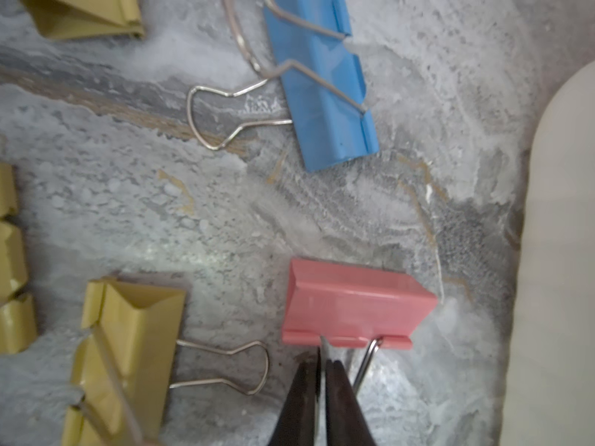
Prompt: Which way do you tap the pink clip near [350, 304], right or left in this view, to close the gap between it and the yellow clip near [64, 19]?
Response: left

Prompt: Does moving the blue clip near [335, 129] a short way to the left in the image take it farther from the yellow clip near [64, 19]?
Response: no

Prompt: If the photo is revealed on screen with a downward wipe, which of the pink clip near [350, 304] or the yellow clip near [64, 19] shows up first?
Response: the yellow clip

